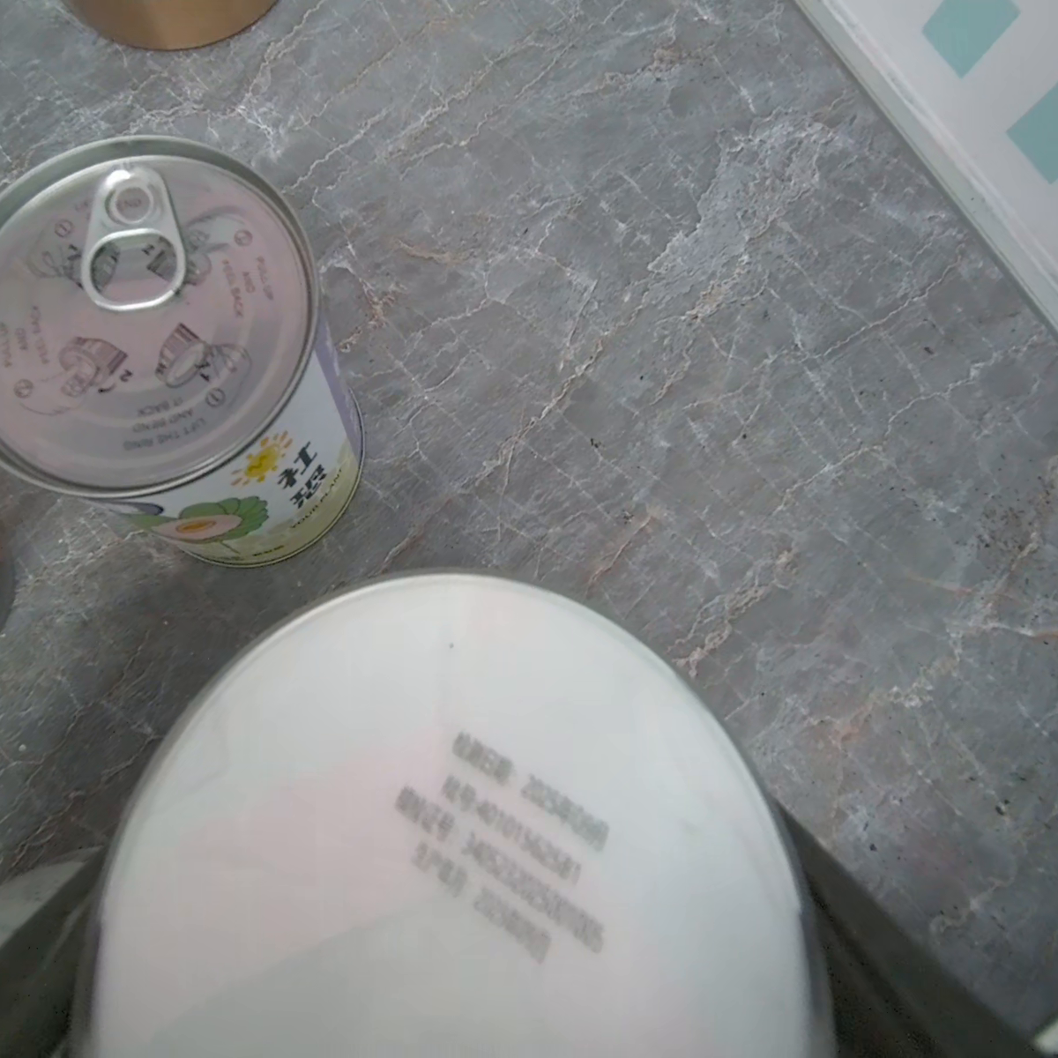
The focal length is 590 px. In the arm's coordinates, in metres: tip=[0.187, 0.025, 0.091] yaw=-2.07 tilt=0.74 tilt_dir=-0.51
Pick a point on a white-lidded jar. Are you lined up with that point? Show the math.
White-lidded jar: pixel (421, 789)
Spot straight below the gripper: (451, 850)
Offset right in the picture ≈ -0.004 m
Offset up in the picture ≈ 0.013 m
Picture right, in the arm's axes = (cos(yaw), sin(yaw)) = (cos(-2.07), sin(-2.07)) = (-0.479, -0.878)
Picture up, in the arm's axes = (-sin(yaw), cos(yaw)) = (0.878, -0.479)
Move = offset right * picture right + offset up * picture up = -0.004 * (-0.479, -0.878) + 0.013 * (0.878, -0.479) = (0.013, -0.003) m
Goal = tip + move = (0.187, 0.025) + (0.013, -0.003) = (0.200, 0.022) m
Distance to move = sqrt(0.013^2 + (-0.003)^2) = 0.013 m
Lined up (within 0.02 m)? 0.013 < 0.02, so yes
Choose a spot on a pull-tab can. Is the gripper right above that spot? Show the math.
Pull-tab can: pixel (126, 323)
Spot straight below the gripper: (451, 850)
Offset right in the picture ≈ -0.068 m
Offset up in the picture ≈ 0.091 m
Picture right, in the arm's axes = (cos(yaw), sin(yaw)) = (cos(-2.07), sin(-2.07)) = (-0.479, -0.878)
Picture up, in the arm's axes = (-sin(yaw), cos(yaw)) = (0.878, -0.479)
Move = offset right * picture right + offset up * picture up = -0.068 * (-0.479, -0.878) + 0.091 * (0.878, -0.479) = (0.112, 0.016) m
Goal = tip + move = (0.187, 0.025) + (0.112, 0.016) = (0.299, 0.041) m
Distance to move = sqrt(0.112^2 + 0.016^2) = 0.113 m
Lined up (within 0.02 m)? 0.113 >= 0.02, so no
